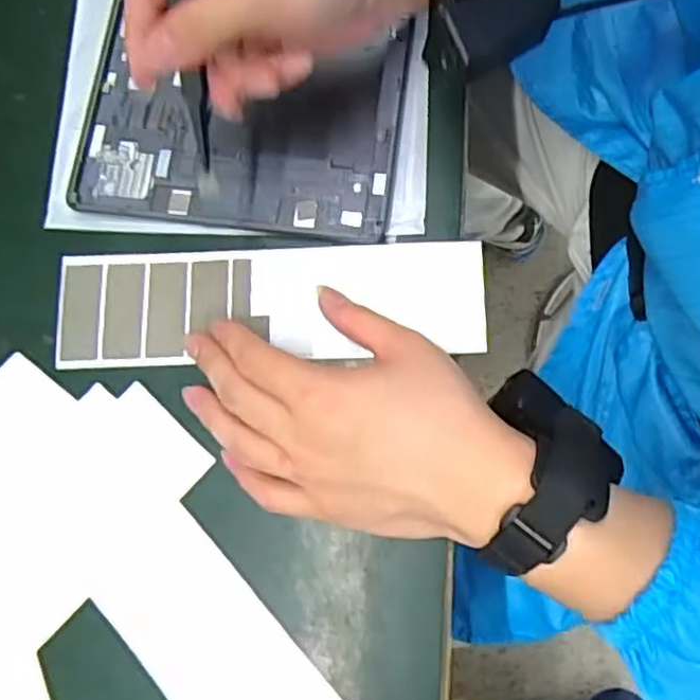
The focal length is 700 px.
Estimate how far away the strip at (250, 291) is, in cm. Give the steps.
Endpoints: (58, 315), (486, 296)
True size ≈ 22.1 cm
Size in pixels = √((486 − 58)² + (315 − 296)²) = 428 px
Distance = focal length × true size / size in pixels = 700 × 22.1 / 428 = 36.1 cm
